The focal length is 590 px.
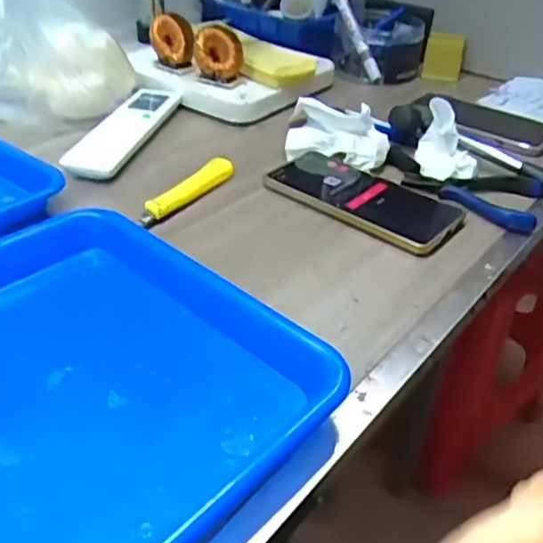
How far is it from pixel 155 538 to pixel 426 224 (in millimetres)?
332

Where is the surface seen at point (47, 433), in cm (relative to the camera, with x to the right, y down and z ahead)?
(-11.7, 8.4, 30.5)

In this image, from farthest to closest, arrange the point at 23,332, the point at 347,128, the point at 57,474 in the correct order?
1. the point at 347,128
2. the point at 23,332
3. the point at 57,474

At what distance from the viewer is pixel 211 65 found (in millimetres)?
645

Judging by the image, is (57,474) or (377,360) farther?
(377,360)

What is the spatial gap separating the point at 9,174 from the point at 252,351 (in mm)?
289

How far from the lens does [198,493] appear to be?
11.11 inches

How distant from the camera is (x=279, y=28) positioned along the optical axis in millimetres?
808

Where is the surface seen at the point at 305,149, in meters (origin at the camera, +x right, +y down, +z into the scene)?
(0.033, -0.117, 0.563)

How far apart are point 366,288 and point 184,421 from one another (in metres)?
0.168

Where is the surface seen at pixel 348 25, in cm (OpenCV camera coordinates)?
(10.1, -32.2, 77.6)

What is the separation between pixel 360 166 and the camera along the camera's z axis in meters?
0.554

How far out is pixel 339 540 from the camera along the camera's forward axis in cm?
102.7

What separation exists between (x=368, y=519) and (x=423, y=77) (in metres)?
0.742

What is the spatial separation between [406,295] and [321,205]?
11.8 centimetres

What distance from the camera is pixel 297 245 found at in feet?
1.495

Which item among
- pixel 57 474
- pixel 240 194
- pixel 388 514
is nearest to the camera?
pixel 57 474

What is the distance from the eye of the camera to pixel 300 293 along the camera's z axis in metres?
0.412

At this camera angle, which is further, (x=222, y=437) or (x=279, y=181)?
(x=279, y=181)

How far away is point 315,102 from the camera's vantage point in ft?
1.910

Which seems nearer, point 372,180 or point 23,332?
point 23,332

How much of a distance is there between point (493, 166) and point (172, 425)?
1.314 feet

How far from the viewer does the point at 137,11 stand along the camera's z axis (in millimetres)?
753
